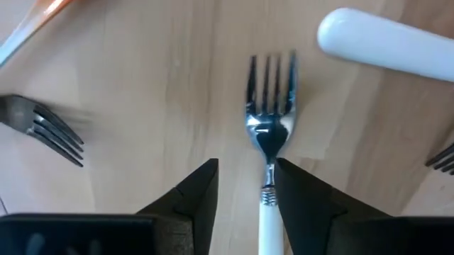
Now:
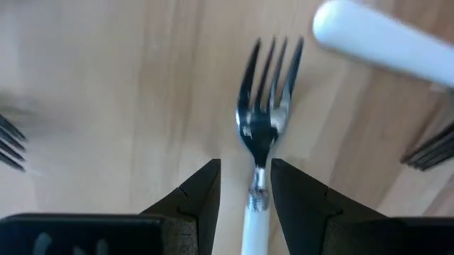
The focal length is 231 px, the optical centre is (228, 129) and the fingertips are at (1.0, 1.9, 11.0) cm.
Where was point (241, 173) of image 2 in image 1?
[256, 171]
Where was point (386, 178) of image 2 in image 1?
[410, 180]
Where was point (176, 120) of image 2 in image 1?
[198, 123]
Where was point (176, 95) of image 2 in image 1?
[197, 102]
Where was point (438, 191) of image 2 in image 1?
out of view
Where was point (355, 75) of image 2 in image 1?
[367, 78]
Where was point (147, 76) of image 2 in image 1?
[172, 88]
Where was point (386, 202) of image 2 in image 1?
[412, 204]
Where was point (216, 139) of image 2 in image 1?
[233, 139]
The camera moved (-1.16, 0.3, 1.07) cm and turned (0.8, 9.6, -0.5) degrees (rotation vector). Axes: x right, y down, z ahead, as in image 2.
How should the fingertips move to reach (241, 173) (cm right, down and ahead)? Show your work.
Same point in image 1: (256, 171)
Lens distortion: small
With the camera's turn undone = (256, 171) rotated by (-0.8, -9.6, 0.5) degrees = (217, 174)
Disparity in x = 217 - 241 = -24 px
Pixels from centre = 217 - 228 = -11 px
Depth = (focal length * move right - pixels from centre * move ahead) / disparity = (231 * (-1.16) - (-11) * 1.07) / (-24) = (-267.96 - (-11.77)) / (-24) = -256.19 / (-24) = 10.7 cm
Right of the camera = (x - centre x) * depth / focal length = (241 - 228) * 10.7 / 231 = 0.6 cm
Down from the camera = (y - centre y) * depth / focal length = (173 - 129) * 10.7 / 231 = 2.0 cm
Offset = (right, down, depth) - fingertips = (0.6, 2.0, 10.7) - (1.0, 1.9, 11.0) = (-0.4, 0.1, -0.3) cm
Would the fingertips close on that exact spot? yes
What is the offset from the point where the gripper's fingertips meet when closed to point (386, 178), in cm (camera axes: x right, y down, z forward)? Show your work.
Same point in image 1: (410, 180)
Lens distortion: small
With the camera's turn undone = (410, 180) rotated by (-0.8, -9.6, 0.5) degrees = (354, 179)
Disparity in x = 354 - 386 = -32 px
Pixels from centre = 354 - 228 = 126 px
Depth = (focal length * move right - pixels from centre * move ahead) / disparity = (231 * (-1.16) - 126 * 1.07) / (-32) = (-267.96 - 134.82) / (-32) = -402.78 / (-32) = 12.6 cm
Right of the camera ~ 8.8 cm
Down from the camera ~ 2.7 cm
Offset = (right, down, depth) - fingertips = (8.8, 2.7, 12.6) - (1.0, 1.9, 11.0) = (7.8, 0.8, 1.6) cm
Would the fingertips close on that exact spot? no
